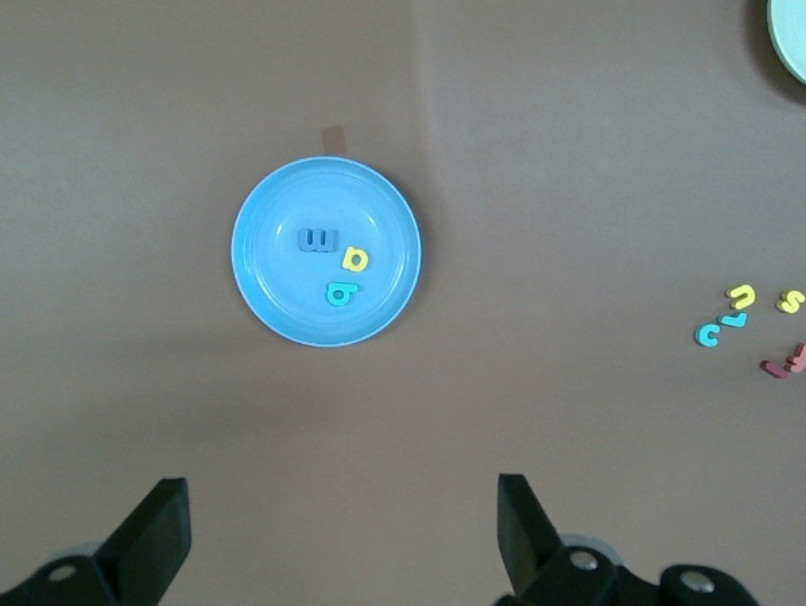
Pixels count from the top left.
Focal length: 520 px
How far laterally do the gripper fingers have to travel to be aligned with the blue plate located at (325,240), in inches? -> Estimate: 1.9 inches to the left.
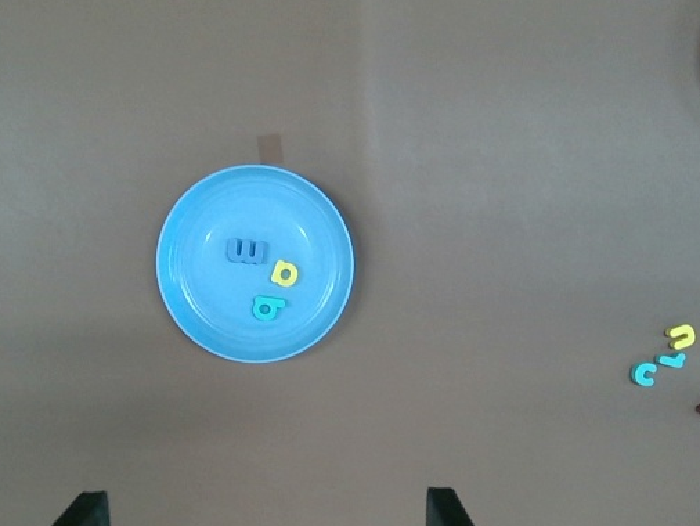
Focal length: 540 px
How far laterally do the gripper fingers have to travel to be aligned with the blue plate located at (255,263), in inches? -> Estimate: 1.6 inches to the left.
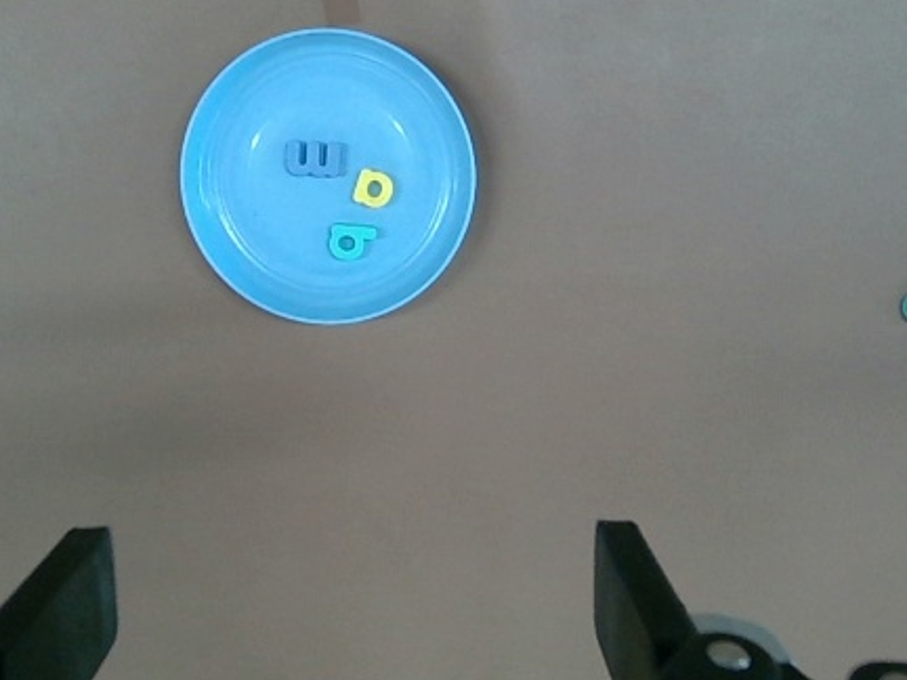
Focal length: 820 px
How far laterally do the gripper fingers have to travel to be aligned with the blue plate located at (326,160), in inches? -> Estimate: 1.9 inches to the left.
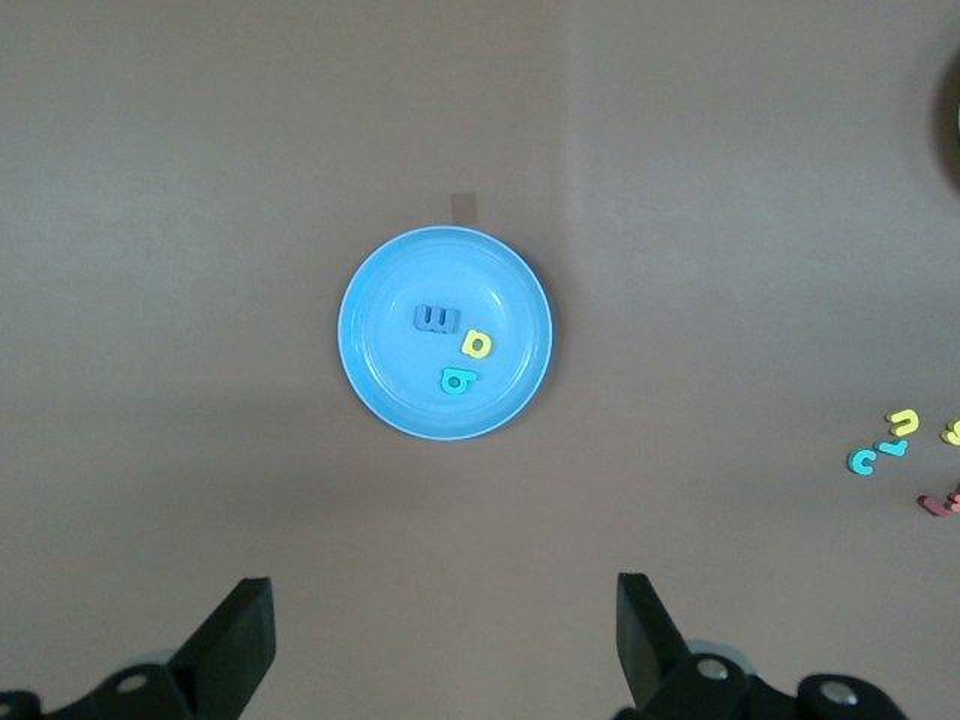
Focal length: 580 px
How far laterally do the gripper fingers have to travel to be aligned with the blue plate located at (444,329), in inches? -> Estimate: 1.1 inches to the left.
